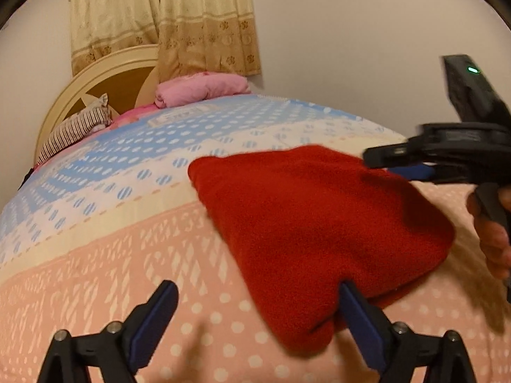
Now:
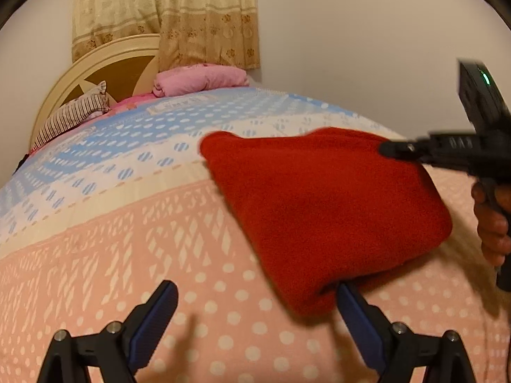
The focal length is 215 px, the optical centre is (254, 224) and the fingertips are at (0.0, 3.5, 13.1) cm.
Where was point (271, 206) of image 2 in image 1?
[263, 231]
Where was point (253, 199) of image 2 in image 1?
[246, 223]
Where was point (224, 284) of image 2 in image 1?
[220, 315]
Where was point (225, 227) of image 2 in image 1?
[222, 252]
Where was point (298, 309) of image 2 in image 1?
[291, 347]
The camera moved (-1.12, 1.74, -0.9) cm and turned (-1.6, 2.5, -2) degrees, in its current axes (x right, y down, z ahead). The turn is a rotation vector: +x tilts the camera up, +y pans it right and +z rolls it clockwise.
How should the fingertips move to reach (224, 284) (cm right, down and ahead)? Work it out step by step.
Same point in image 1: (220, 315)
Lens distortion: too large to triangulate
Depth: about 16.1 cm
Right of the camera: about -2.4 cm
Down from the camera: about 4.6 cm
Offset = (right, down, depth) - fingertips = (-2.4, 4.6, 16.1) - (0.0, 3.5, 13.1) = (-2.4, 1.1, 3.0) cm
Between the fingers? no
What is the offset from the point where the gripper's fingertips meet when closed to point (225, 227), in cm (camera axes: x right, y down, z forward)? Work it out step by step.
Same point in image 1: (222, 252)
Lens distortion: small
With the camera's turn undone = (222, 252) rotated by (1.6, -2.5, 2) degrees = (212, 245)
Shift in y = 245 - 227 = 18 px
Pixels from centre = 245 - 224 = 21 px
Depth = (focal length * move down - pixels from centre * move ahead) / shift = (215 * 1.74 - 21 * (-0.9)) / 18 = (374.1 - (-18.9)) / 18 = 393 / 18 = 21.8 cm
Right of the camera = (x - centre x) * depth / focal length = (225 - 254) * 21.8 / 215 = -2.9 cm
Down from the camera = (y - centre y) * depth / focal length = (227 - 224) * 21.8 / 215 = 0.3 cm
Offset = (right, down, depth) - fingertips = (-2.9, 0.3, 21.8) - (0.0, 3.5, 13.1) = (-2.9, -3.2, 8.7) cm
Between the fingers? no
